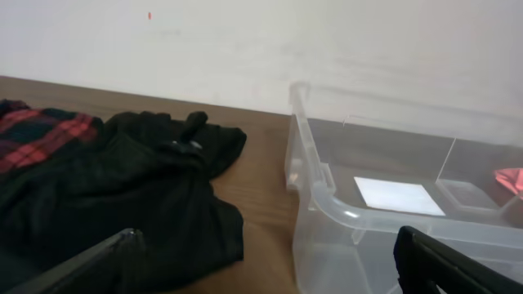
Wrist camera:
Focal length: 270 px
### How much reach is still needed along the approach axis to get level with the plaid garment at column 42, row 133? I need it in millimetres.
248 mm forward.

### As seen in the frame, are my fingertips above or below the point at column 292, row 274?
The fingertips appear above the point at column 292, row 274 in the frame.

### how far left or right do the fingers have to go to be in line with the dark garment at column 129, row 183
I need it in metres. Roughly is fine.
0.13 m left, roughly.

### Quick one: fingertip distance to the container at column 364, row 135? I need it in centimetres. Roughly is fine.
approx 38 cm

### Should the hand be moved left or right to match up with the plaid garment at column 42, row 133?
Left, judging by the image.

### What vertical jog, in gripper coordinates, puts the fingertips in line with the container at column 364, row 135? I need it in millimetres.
The up/down offset of the container at column 364, row 135 from the tool axis, in the gripper frame, is 100 mm down.

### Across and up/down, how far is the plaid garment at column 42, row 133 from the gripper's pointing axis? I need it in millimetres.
It's 291 mm left and 64 mm down in the gripper's frame.

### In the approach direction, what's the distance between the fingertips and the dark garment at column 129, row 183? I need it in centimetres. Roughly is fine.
About 15 cm, forward only.

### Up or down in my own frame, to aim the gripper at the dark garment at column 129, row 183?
In the gripper's own frame, pointing straight at the dark garment at column 129, row 183 requires the gripper to move down.

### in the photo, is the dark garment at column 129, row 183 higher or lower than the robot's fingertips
In the photo, the dark garment at column 129, row 183 appears higher than the robot's fingertips.

